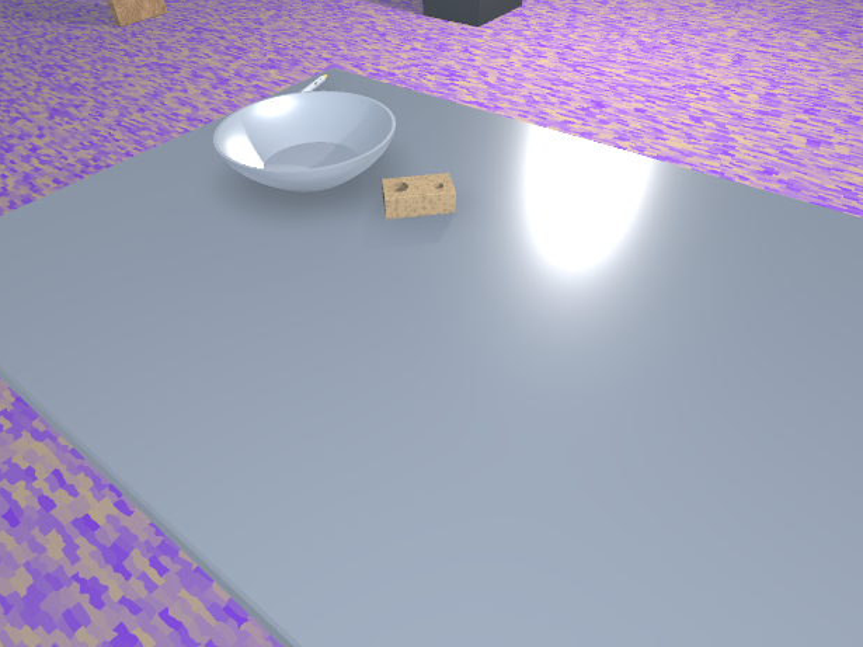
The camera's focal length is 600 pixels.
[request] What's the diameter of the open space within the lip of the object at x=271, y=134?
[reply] 16 centimetres
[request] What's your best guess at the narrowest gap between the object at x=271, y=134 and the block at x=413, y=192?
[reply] 2 centimetres
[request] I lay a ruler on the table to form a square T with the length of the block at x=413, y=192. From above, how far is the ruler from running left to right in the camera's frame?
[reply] 82°
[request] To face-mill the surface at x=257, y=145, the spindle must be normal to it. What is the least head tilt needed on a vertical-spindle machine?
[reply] 40°
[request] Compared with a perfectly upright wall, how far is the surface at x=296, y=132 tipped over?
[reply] 51°
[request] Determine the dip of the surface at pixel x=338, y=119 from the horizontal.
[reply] 45°
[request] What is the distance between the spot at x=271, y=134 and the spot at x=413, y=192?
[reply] 19 centimetres
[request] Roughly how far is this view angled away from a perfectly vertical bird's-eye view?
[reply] 46°
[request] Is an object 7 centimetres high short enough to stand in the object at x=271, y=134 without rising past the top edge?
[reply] No
